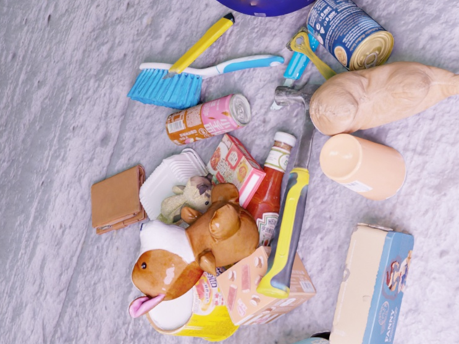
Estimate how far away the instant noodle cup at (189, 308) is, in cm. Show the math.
Endpoints: (148, 321), (216, 276)
Physical span ≈ 12.7 cm
Span in pixels = √((216 − 148)² + (321 − 276)²) = 82 px
Focal length ≈ 570 px
Distance from the camera = focal length × physical span ÷ span in pixels = 570 × 12.7 ÷ 82 = 88.3 cm
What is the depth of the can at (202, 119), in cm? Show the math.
Endpoints: (166, 133), (250, 106)
Physical span ≈ 14.8 cm
Span in pixels = √((250 − 166)² + (133 − 106)²) = 88 px
Distance from the camera = focal length × physical span ÷ span in pixels = 570 × 14.8 ÷ 88 = 95.9 cm
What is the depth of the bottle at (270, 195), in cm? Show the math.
Endpoints: (285, 132), (259, 245)
Physical span ≈ 17.6 cm
Span in pixels = √((285 − 259)² + (245 − 132)²) = 116 px
Distance from the camera = focal length × physical span ÷ span in pixels = 570 × 17.6 ÷ 116 = 86.5 cm
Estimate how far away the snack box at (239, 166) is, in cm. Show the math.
Endpoints: (214, 150), (257, 189)
Physical span ≈ 9.0 cm
Span in pixels = √((257 − 214)² + (189 − 150)²) = 58 px
Distance from the camera = focal length × physical span ÷ span in pixels = 570 × 9.0 ÷ 58 = 88.4 cm
